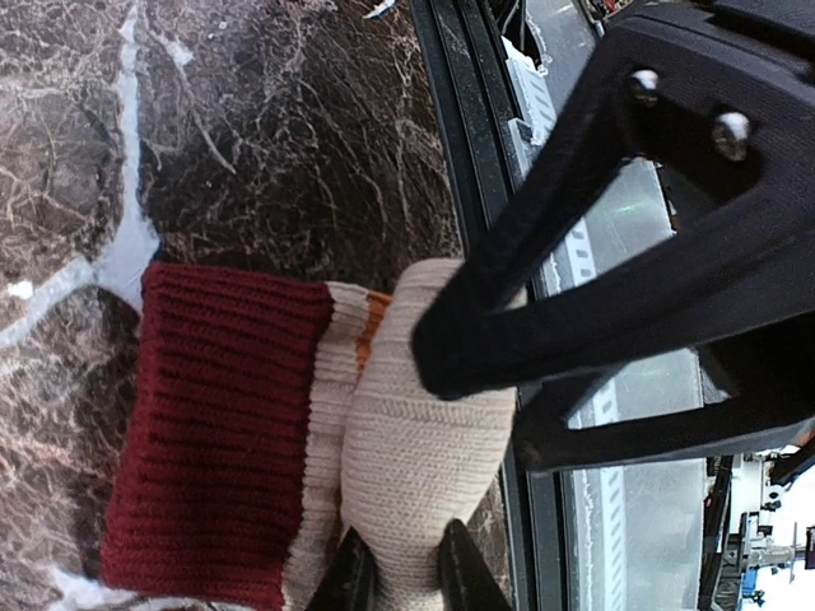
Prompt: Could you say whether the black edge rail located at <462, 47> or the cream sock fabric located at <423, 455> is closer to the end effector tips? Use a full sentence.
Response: Of the black edge rail located at <462, 47> and the cream sock fabric located at <423, 455>, the one closer to the gripper's fingertips is the cream sock fabric.

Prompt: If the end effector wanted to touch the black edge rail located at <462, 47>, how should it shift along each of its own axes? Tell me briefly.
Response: It's 3.1 cm right, 12.6 cm up and 16.6 cm forward.

